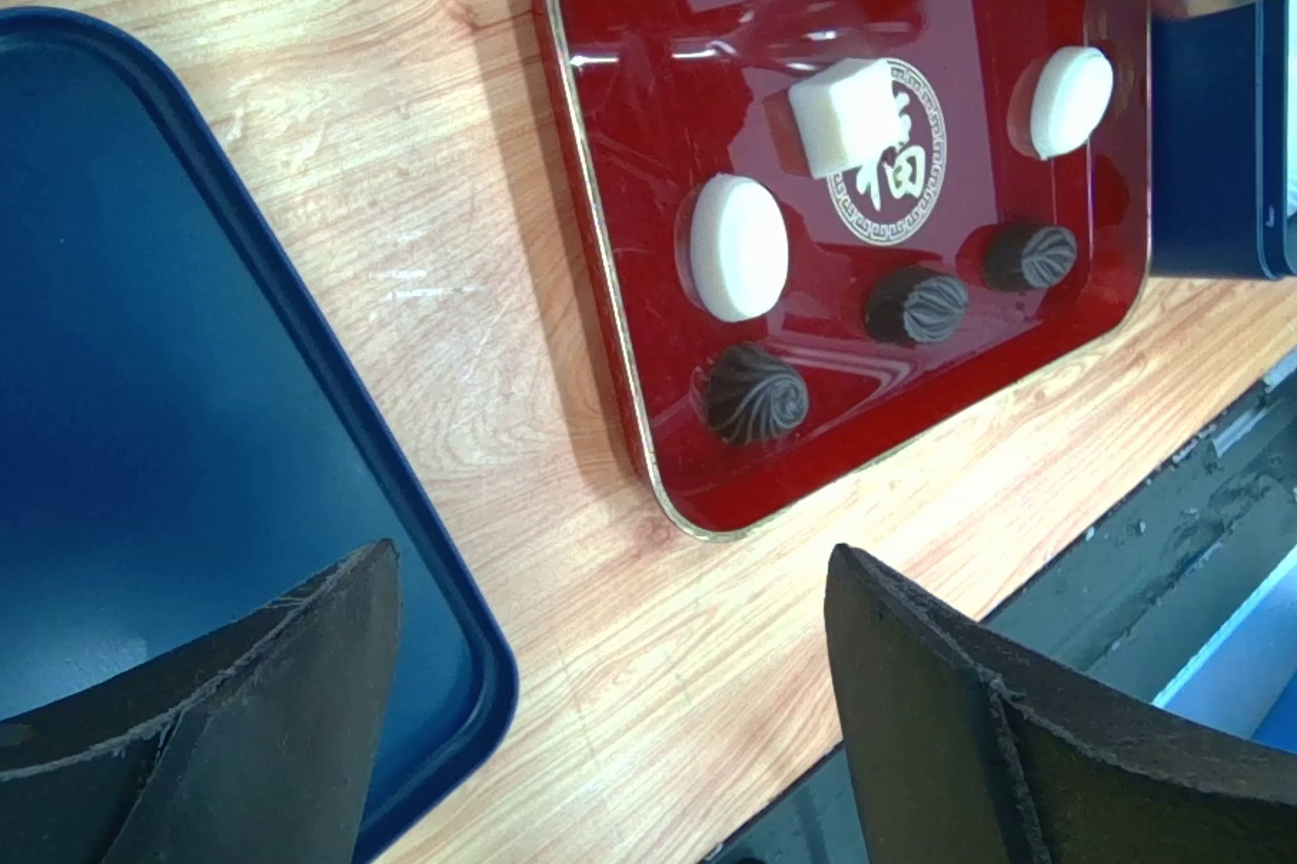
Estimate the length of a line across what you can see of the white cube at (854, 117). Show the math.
Actual size ≈ 2.9 cm
Edge pixels: (838, 63), (868, 164)
Size in the image = √((868 − 838)² + (164 − 63)²) = 105 px
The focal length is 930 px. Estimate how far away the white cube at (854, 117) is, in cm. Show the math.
Distance = focal length × actual size ÷ size in the image = 930 × 2.9 ÷ 105 = 25.7 cm
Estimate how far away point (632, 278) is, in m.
0.244
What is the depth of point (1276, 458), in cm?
49.1
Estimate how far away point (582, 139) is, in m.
0.214
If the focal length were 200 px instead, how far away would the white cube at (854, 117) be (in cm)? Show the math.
Distance = focal length × actual size ÷ size in the image = 200 × 2.9 ÷ 105 = 5.5 cm
